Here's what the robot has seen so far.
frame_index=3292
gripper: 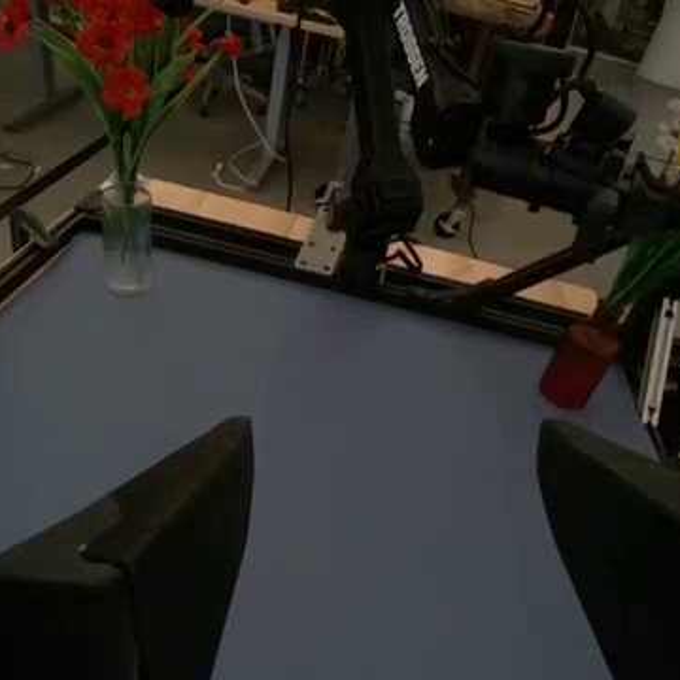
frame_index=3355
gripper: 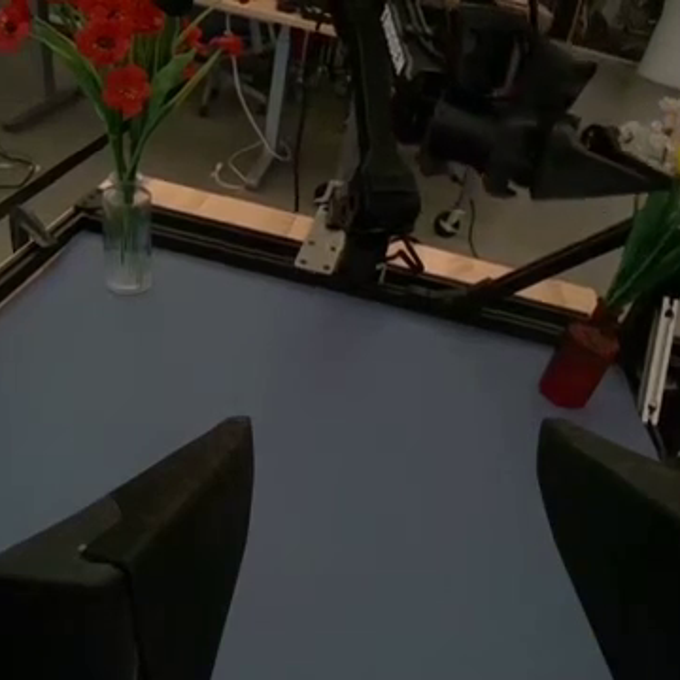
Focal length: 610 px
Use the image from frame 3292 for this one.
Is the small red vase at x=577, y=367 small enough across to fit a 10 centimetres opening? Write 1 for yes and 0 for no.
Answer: 1
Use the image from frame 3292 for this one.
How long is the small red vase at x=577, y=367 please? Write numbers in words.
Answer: twelve centimetres
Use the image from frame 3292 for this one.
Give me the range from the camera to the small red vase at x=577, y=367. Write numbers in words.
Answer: sixty-seven centimetres
